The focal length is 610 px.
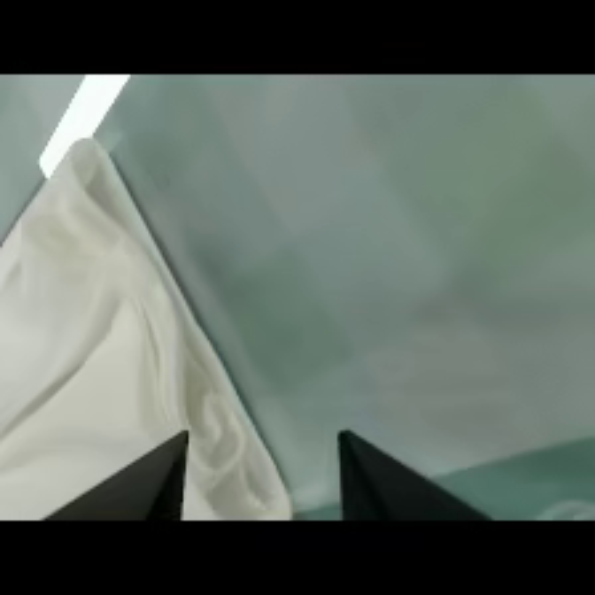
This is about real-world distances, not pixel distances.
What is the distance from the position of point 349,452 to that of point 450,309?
5.1 centimetres

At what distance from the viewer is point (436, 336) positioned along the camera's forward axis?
0.565 ft

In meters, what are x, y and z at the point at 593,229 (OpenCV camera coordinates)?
(0.076, -0.023, 0.138)

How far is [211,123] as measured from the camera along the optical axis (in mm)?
204

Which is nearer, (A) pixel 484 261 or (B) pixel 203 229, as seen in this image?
(A) pixel 484 261

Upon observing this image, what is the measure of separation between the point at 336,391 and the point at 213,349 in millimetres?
57

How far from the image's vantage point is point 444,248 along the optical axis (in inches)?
6.40

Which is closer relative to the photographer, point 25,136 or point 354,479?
point 354,479

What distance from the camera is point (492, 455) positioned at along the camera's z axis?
0.172m

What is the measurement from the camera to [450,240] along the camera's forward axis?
0.161m

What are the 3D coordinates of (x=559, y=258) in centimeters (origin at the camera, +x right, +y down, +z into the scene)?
(7.1, -1.7, 14.5)

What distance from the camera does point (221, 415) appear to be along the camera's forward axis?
0.244m

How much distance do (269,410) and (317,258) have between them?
0.065 m

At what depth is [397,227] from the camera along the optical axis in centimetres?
17.0

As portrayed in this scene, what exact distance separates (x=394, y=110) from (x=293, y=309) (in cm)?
7.2

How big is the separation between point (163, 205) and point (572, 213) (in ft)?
0.473

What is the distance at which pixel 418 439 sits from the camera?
0.614ft

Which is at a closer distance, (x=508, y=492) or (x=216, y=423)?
(x=508, y=492)

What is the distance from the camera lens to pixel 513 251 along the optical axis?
0.151 meters

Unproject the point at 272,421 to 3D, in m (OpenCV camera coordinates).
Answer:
(0.005, 0.034, 0.229)

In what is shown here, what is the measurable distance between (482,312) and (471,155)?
4.0 centimetres
